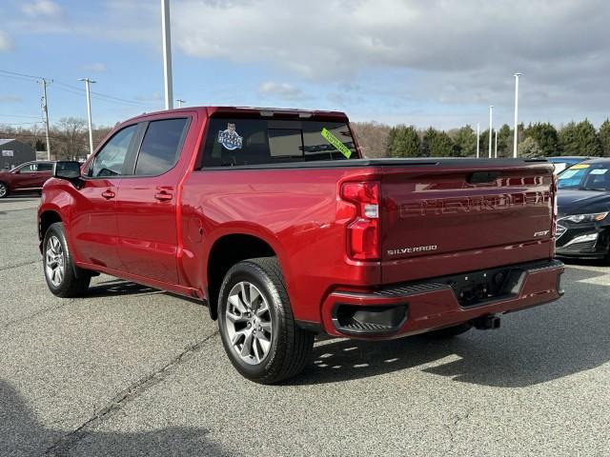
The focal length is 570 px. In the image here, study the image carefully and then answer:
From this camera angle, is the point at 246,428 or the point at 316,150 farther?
the point at 316,150

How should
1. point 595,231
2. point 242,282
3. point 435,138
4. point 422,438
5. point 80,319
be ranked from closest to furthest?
point 422,438 → point 242,282 → point 80,319 → point 595,231 → point 435,138

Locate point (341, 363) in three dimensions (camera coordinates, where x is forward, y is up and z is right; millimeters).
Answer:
(4348, -1021, 278)

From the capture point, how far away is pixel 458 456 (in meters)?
2.95

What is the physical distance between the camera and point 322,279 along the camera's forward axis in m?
3.35

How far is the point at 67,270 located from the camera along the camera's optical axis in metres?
6.30

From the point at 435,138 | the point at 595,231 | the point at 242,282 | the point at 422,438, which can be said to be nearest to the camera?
the point at 422,438

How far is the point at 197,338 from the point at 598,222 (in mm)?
5992

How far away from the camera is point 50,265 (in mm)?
6688

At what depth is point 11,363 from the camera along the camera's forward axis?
14.4ft

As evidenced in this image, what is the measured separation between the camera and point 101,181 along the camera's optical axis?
564 centimetres

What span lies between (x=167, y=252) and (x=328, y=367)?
5.37 feet

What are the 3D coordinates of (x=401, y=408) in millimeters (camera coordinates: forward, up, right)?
(3535, -1112, 596)

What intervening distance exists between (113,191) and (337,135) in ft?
7.17

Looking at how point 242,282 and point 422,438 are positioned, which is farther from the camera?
point 242,282

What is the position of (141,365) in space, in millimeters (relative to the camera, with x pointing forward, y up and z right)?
(4332, -1032, -1233)

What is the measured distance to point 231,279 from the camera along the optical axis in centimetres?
407

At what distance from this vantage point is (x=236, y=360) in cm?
405

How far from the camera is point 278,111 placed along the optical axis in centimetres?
507

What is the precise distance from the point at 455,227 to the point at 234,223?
147 cm

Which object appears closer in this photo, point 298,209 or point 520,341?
point 298,209

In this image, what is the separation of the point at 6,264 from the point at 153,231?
204 inches

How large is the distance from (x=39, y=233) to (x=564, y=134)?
74.3 metres
